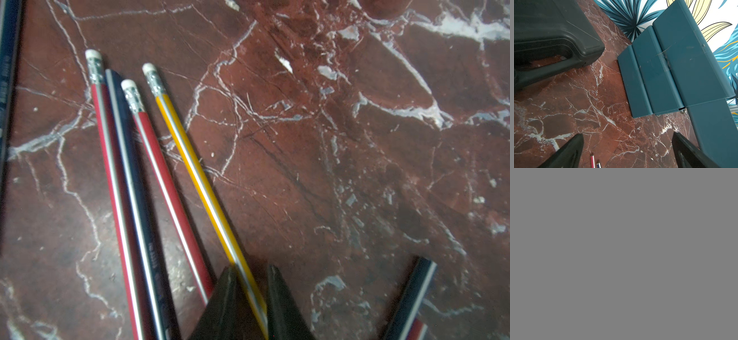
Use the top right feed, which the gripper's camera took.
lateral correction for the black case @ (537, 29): left by 13.3 cm
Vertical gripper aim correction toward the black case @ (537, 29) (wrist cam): up
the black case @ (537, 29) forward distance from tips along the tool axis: 9.4 cm
